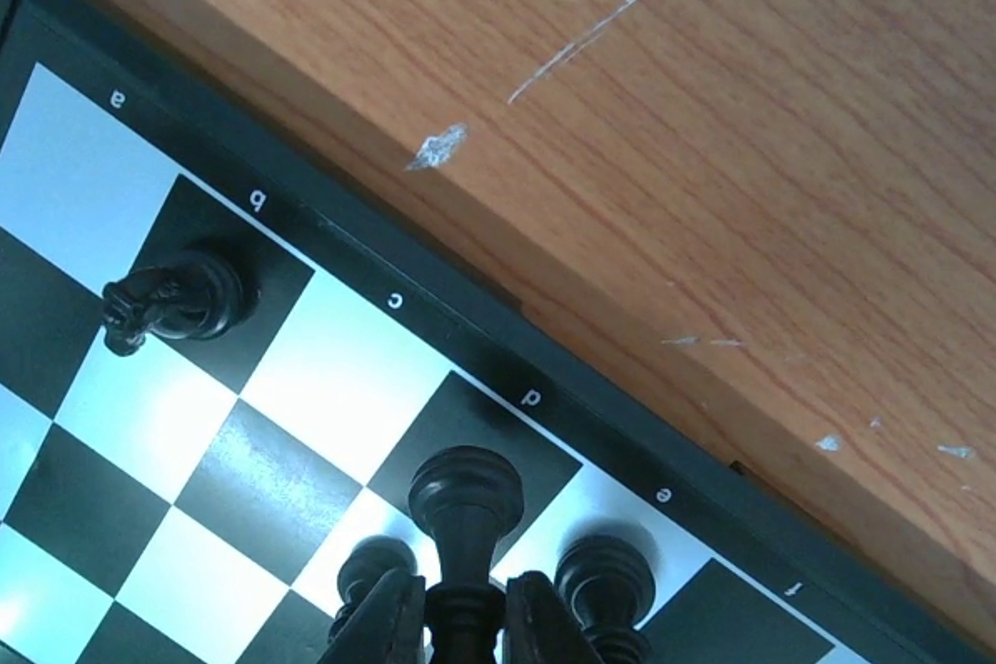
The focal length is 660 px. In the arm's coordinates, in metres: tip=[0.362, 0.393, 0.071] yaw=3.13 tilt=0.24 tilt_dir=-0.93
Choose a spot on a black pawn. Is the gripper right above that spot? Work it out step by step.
Black pawn: at (604, 583)
Spot straight below the gripper: (470, 605)
Gap right in the image ≈ 0.021 m
Gap up in the image ≈ -0.012 m (measured in the arm's xy plane; from this camera angle, the point appears above the landing spot)
Image right, in the arm's axes = (cos(yaw), sin(yaw)) = (cos(3.13), sin(3.13)) = (-1.000, 0.012)
Image up, in the arm's axes = (-sin(yaw), cos(yaw)) = (-0.012, -1.000)
Move = gap right × image right + gap up × image up = 0.021 × (-1.000, 0.012) + (-0.012) × (-0.012, -1.000) = (-0.021, 0.012) m
New position = tip + move = (0.362, 0.393) + (-0.021, 0.012) = (0.341, 0.405) m
Distance to move = √((-0.021)² + 0.012²) = 0.024 m
Lined up (within 0.02 m)? 0.024 ≥ 0.02, so no
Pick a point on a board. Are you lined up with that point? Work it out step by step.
Board: at (149, 516)
Spot straight below the gripper: (470, 605)
Gap right in the image ≈ -0.078 m
Gap up in the image ≈ -0.010 m (measured in the arm's xy plane; from this camera angle, the point appears above the landing spot)
Image right, in the arm's axes = (cos(yaw), sin(yaw)) = (cos(3.13), sin(3.13)) = (-1.000, 0.012)
Image up, in the arm's axes = (-sin(yaw), cos(yaw)) = (-0.012, -1.000)
Move = gap right × image right + gap up × image up = -0.078 × (-1.000, 0.012) + (-0.010) × (-0.012, -1.000) = (0.078, 0.009) m
New position = tip + move = (0.362, 0.393) + (0.078, 0.009) = (0.440, 0.402) m
Distance to move = √(0.078² + 0.009²) = 0.079 m
Lined up (within 0.02 m)? 0.079 ≥ 0.02, so no
